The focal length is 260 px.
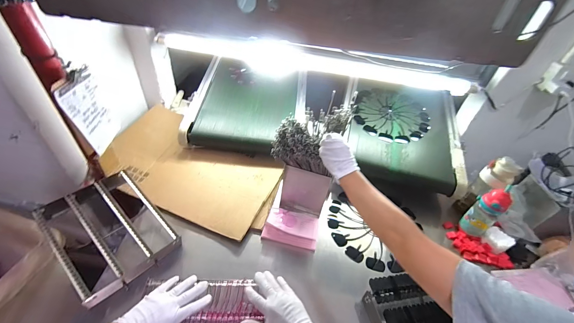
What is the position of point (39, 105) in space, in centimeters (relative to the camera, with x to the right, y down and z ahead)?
(-66.8, -15.0, 69.5)

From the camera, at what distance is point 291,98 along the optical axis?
1170 mm

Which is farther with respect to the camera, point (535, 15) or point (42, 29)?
point (535, 15)

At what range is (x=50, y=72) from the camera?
25.22 inches

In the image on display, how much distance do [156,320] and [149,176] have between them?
0.55 meters

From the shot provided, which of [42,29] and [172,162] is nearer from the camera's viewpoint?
[42,29]

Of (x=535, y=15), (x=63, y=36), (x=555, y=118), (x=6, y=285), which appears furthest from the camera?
(x=555, y=118)

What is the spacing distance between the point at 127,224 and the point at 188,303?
0.31m

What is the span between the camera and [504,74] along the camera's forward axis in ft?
2.90

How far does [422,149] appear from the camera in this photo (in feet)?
3.29

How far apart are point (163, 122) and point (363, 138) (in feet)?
2.86

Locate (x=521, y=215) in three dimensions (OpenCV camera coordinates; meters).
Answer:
(0.789, 0.180, 0.866)

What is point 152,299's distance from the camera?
1.761 ft

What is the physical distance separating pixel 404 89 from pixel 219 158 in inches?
35.43

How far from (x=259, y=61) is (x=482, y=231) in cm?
118.5

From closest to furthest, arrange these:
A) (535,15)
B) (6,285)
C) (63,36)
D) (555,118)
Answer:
(6,285), (63,36), (535,15), (555,118)

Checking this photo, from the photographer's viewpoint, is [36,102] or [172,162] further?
[172,162]

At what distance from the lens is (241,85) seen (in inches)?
46.93

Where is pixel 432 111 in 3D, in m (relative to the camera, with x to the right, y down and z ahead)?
(0.634, -0.216, 1.120)

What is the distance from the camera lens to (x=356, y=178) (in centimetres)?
59.0

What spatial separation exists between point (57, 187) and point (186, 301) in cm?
63.0

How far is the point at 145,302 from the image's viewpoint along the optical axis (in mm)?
527

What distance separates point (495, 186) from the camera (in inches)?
33.03
